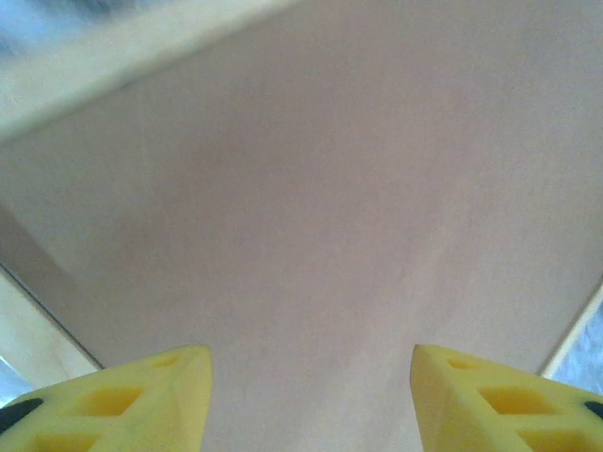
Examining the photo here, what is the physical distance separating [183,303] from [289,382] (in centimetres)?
6.8

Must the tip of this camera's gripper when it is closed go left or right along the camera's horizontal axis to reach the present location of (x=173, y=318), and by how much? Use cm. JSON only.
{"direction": "left", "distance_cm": 5.3}

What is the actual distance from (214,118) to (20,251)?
79 mm

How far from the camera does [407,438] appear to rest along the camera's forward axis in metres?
0.23

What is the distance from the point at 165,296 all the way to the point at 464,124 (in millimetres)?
191

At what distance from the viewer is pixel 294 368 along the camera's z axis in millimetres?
178

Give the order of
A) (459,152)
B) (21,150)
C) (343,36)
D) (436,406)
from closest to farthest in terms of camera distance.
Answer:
1. (436,406)
2. (21,150)
3. (343,36)
4. (459,152)

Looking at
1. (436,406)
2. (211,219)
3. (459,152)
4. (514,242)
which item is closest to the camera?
(436,406)

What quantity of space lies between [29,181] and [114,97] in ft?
0.12

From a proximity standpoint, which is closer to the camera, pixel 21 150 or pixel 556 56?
pixel 21 150

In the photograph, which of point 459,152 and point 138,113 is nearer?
point 138,113

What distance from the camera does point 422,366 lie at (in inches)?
3.33

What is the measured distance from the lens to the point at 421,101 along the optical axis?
7.88 inches

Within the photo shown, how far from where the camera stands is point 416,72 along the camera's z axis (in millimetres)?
196

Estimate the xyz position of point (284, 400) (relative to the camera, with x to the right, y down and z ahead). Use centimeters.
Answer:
(-1.1, 8.4, 17.7)

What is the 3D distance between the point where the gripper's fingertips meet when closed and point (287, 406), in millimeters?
101

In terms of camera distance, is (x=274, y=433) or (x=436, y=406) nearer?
(x=436, y=406)

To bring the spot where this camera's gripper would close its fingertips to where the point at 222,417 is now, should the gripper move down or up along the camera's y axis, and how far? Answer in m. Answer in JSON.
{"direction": "down", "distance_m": 0.049}

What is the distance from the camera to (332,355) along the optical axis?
18.9 centimetres

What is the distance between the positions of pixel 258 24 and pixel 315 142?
0.05 m

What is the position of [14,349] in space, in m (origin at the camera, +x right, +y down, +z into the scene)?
(-0.095, 0.040, 0.119)

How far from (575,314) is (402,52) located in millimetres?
306

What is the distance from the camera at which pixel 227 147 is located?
14.8 cm

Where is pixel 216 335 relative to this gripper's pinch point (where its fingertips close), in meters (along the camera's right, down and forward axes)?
(-0.039, 0.011, 0.062)

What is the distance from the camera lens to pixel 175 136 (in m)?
0.14

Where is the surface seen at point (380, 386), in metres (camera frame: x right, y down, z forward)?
(0.043, 0.092, 0.211)

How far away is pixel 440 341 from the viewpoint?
0.776 ft
